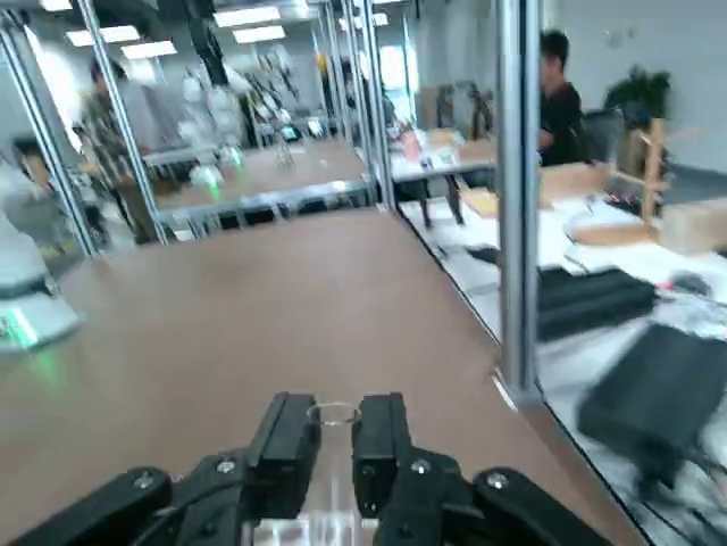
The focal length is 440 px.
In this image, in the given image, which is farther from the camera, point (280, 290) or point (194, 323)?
point (280, 290)

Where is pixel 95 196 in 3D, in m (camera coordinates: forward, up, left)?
(4.195, 0.784, 2.609)

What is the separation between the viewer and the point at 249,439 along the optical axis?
25.29 inches

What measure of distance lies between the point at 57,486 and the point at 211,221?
2061 mm

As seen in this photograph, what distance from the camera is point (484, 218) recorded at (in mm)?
1466

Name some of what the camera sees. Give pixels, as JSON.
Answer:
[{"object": "thin clear glass tube", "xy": [331, 416]}]

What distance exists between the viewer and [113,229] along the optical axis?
396.1 centimetres

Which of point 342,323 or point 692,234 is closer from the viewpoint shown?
point 342,323

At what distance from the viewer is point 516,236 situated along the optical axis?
0.571 metres

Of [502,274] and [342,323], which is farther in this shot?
[342,323]

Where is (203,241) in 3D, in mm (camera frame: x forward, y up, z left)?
(1692, 139, 629)

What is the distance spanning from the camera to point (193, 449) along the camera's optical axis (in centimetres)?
63.9

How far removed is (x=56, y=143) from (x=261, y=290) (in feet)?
3.812

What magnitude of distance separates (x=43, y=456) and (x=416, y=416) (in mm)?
577

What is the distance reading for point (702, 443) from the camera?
20.14 inches

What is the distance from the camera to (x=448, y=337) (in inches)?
32.30

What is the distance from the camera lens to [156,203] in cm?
245.9

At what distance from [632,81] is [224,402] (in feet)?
15.941
